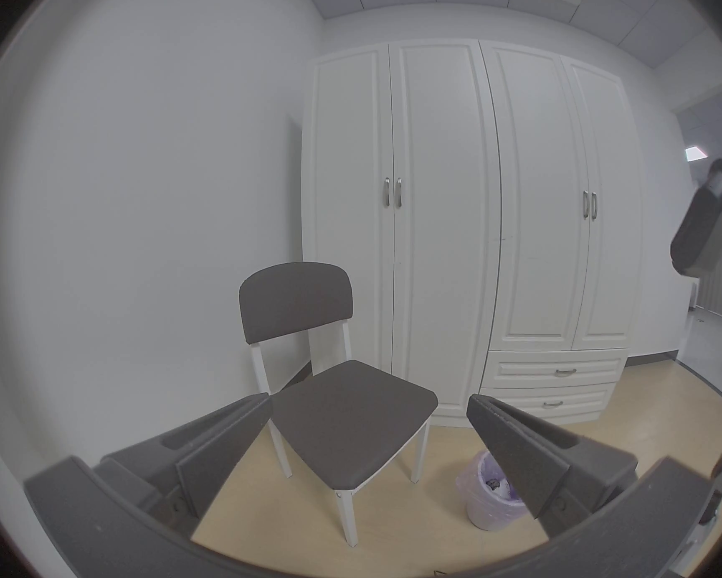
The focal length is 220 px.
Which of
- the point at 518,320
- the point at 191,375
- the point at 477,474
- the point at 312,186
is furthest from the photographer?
the point at 312,186

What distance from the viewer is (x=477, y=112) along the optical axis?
0.609m

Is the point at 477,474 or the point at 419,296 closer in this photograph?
the point at 477,474

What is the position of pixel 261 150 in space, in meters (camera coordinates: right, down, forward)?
(-0.474, -0.656, 0.871)

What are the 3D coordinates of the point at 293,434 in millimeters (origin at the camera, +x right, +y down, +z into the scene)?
(-157, 336, 430)

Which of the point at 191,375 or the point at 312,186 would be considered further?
the point at 312,186

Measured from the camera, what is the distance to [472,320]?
77.9cm

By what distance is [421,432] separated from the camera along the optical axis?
58.0cm

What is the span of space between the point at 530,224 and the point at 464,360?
0.595m

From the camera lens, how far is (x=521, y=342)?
2.403 ft

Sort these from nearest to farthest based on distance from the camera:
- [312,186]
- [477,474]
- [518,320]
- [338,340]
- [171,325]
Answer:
[477,474]
[171,325]
[518,320]
[312,186]
[338,340]

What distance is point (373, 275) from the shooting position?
85.3 centimetres

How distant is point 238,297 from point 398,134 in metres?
0.910

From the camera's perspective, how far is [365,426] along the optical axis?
0.461m

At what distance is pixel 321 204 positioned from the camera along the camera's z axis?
853 mm

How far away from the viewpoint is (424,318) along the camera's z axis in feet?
2.726

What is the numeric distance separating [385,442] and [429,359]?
0.508m

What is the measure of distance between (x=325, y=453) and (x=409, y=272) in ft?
2.118

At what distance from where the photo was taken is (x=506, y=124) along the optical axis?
588mm

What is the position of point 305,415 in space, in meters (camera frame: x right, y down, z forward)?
(-0.142, 0.323, 0.497)

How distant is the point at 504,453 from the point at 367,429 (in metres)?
0.476

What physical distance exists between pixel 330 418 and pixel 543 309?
85.3 cm

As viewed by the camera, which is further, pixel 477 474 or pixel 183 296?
pixel 183 296
